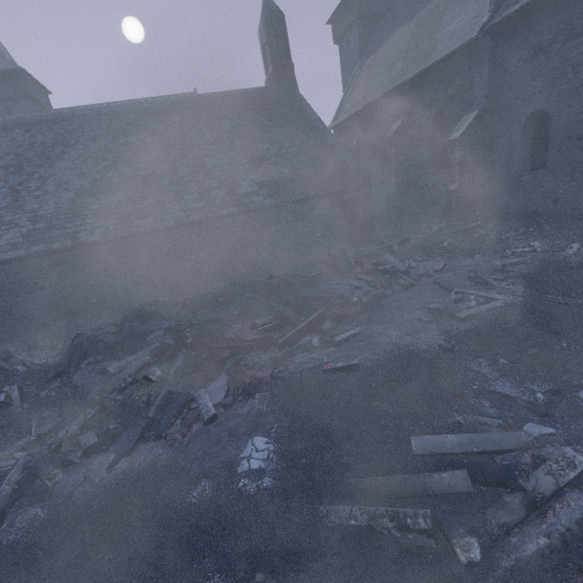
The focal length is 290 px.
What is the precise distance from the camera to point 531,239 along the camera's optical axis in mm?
9445

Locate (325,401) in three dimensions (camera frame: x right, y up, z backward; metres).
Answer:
(0.49, -1.56, -4.15)

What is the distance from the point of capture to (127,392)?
16.3ft

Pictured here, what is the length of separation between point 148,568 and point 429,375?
3.80 m

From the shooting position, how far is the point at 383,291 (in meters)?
7.89

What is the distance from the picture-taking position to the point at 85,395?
5383 mm

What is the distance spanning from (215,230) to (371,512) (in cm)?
1095

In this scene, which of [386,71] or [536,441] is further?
[386,71]

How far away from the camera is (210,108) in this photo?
15.3 m

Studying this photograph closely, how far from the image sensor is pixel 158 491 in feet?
10.6

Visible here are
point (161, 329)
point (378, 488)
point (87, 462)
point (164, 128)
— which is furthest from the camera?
point (164, 128)

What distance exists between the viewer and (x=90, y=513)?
3043 millimetres

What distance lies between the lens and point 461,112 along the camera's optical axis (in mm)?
12133

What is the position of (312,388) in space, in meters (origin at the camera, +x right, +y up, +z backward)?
(0.32, -1.47, -4.41)

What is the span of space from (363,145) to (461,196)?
30.4 feet

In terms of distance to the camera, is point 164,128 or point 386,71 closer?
point 164,128

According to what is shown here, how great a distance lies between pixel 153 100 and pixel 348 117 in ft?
38.5

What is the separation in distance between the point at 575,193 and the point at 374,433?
1132cm

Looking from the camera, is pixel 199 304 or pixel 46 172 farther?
pixel 46 172

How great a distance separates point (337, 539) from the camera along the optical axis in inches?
99.0

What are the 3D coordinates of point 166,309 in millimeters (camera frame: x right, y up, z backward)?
(-3978, -564, -9258)

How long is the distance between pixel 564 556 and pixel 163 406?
201 inches

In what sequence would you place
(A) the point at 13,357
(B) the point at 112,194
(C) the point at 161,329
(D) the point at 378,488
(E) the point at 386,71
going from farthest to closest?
1. (E) the point at 386,71
2. (B) the point at 112,194
3. (A) the point at 13,357
4. (C) the point at 161,329
5. (D) the point at 378,488
